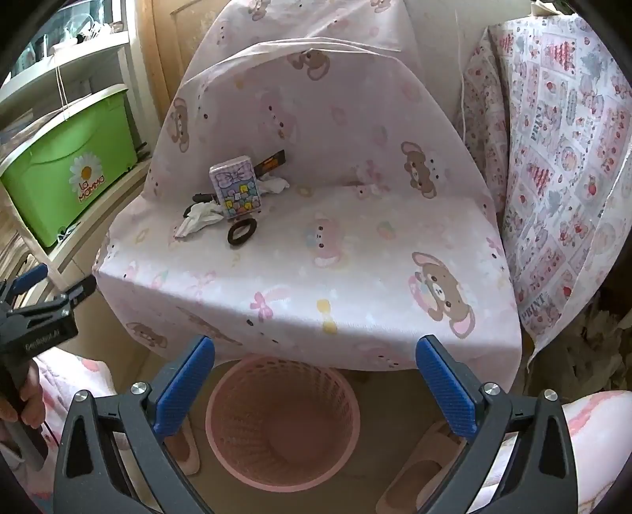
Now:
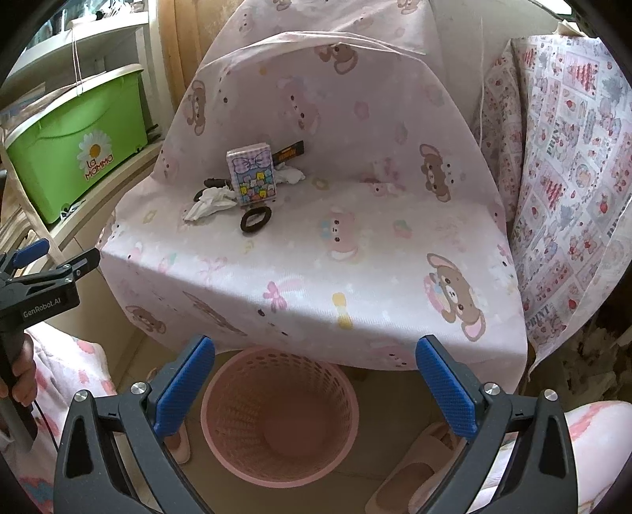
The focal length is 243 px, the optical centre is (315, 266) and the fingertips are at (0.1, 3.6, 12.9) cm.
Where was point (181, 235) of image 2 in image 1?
[172, 252]
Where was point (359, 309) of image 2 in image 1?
[344, 314]
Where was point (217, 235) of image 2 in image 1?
[206, 249]
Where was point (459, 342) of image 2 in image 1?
[448, 340]
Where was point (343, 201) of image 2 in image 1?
[327, 207]
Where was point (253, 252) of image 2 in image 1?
[240, 264]
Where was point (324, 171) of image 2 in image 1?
[307, 179]
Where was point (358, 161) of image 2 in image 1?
[339, 166]
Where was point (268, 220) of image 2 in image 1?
[253, 231]
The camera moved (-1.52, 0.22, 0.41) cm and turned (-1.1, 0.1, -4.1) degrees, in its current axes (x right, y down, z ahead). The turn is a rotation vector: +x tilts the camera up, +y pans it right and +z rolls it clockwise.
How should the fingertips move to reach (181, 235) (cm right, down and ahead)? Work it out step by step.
In image 1: (172, 252)
Lens distortion: too large to triangulate
Depth ~ 26.8 cm
Right of the camera ~ -16.7 cm
Down from the camera ~ -3.8 cm
Offset = (right, down, depth) - fingertips = (-16.7, -3.8, 26.8) - (0.1, 3.6, 12.9) = (-16.8, -7.4, 13.9) cm
Is that point where the fingertips would close? no
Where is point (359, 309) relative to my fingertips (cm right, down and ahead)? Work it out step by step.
In image 1: (344, 314)
Lens distortion: small
Without the rotation = (344, 314) rotated by (1.1, -0.1, 4.1) degrees = (340, 311)
Parallax in x = 340 - 359 = -19 px
Pixels from centre = 340 - 315 = 25 px
Depth = (focal length * move right - pixels from centre * move ahead) / parallax = (243 * (-1.52) - 25 * 0.41) / (-19) = (-369.36 - 10.25) / (-19) = -379.61 / (-19) = 20.0 cm
Right of the camera = (x - centre x) * depth / focal length = (359 - 315) * 20.0 / 243 = 3.6 cm
Down from the camera = (y - centre y) * depth / focal length = (309 - 266) * 20.0 / 243 = 3.5 cm
Offset = (right, down, depth) - fingertips = (3.6, 3.5, 20.0) - (0.1, 3.6, 12.9) = (3.5, -0.1, 7.1) cm
Is that point where the fingertips would close? no
